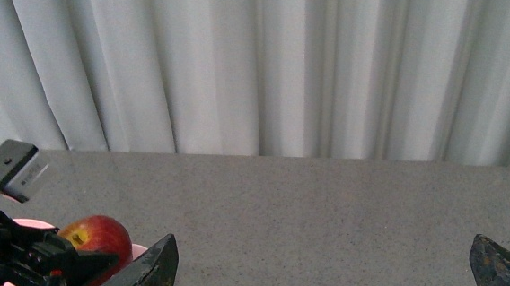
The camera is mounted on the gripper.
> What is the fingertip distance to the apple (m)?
About 0.353 meters
